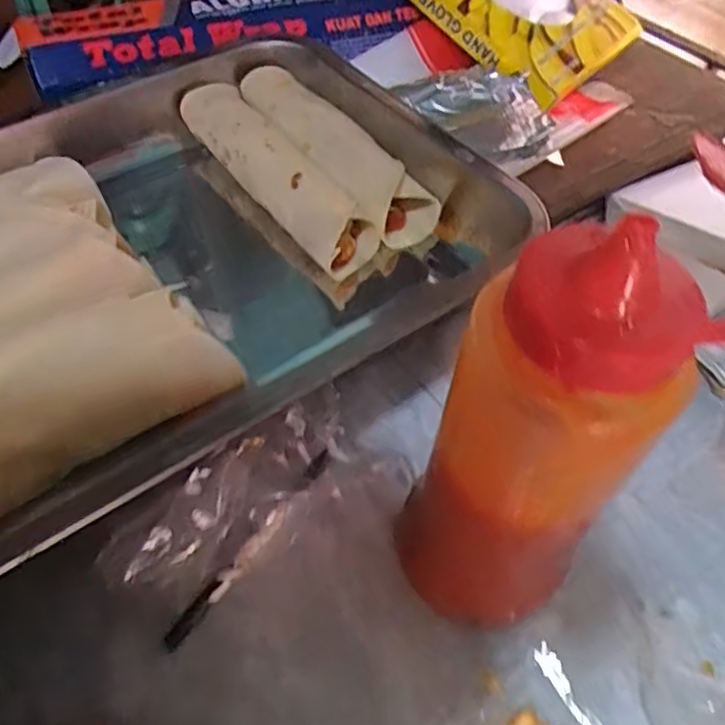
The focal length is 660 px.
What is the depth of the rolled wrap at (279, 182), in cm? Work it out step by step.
Edge pixels: (191, 89), (365, 263)
Physical size ≈ 14.1 cm
Size in the image = √((365 − 191)² + (263 − 89)²) = 246 px
Distance from the camera = focal length × physical size / size in the image = 660 × 14.1 / 246 = 37.8 cm
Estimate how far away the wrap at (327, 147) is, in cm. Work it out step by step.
Edge pixels: (257, 67), (425, 239)
Physical size ≈ 14.1 cm
Size in the image = √((425 − 257)² + (239 − 67)²) = 240 px
Distance from the camera = focal length × physical size / size in the image = 660 × 14.1 / 240 = 38.8 cm
